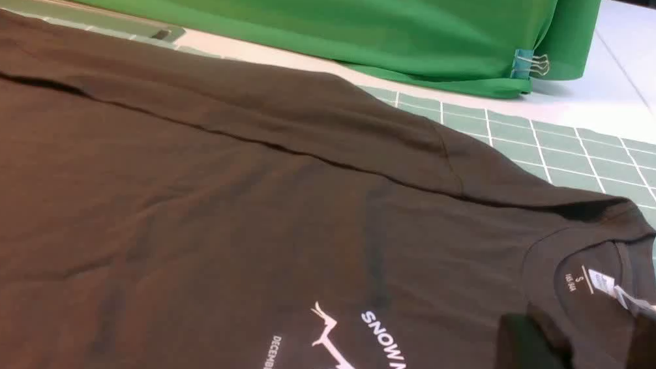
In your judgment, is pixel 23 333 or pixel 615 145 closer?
pixel 23 333

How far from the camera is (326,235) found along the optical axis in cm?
35.9

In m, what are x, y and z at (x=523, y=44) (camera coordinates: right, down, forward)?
(0.188, -0.135, 0.566)

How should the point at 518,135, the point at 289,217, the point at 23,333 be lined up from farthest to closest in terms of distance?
the point at 518,135, the point at 289,217, the point at 23,333

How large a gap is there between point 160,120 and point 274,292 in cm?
19.8

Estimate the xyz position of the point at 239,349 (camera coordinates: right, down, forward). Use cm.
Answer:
(-4.2, 7.8, 28.1)

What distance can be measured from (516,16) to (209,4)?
0.979 feet

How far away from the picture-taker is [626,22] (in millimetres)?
820

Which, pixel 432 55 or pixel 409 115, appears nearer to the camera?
pixel 409 115

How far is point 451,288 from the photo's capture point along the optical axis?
331 millimetres

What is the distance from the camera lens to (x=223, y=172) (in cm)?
40.5

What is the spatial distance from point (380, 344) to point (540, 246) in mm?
144

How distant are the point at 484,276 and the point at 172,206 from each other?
0.193 metres

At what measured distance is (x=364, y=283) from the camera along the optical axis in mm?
326

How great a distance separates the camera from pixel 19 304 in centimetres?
29.0

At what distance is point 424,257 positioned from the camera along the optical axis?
35.2 centimetres

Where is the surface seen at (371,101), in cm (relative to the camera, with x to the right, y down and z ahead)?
(3.5, -6.7, 47.6)

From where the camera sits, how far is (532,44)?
56.4 cm

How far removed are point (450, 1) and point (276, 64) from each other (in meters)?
0.175

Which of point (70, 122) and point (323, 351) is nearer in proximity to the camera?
point (323, 351)

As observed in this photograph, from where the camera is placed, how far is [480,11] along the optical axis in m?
0.555

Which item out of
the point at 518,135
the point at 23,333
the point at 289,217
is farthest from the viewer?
the point at 518,135

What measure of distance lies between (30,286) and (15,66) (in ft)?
0.835
